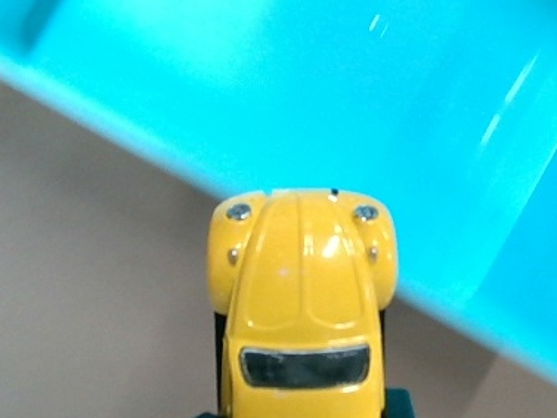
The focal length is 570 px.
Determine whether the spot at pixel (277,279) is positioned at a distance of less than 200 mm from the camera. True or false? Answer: True.
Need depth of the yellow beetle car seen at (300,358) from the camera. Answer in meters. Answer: 0.129 m.
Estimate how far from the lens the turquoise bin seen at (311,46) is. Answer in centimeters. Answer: 32.2 cm.
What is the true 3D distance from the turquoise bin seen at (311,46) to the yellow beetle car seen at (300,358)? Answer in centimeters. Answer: 23.0 cm.
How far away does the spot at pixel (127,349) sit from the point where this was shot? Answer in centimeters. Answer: 32.2 cm.
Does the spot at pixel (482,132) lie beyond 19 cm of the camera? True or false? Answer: True.
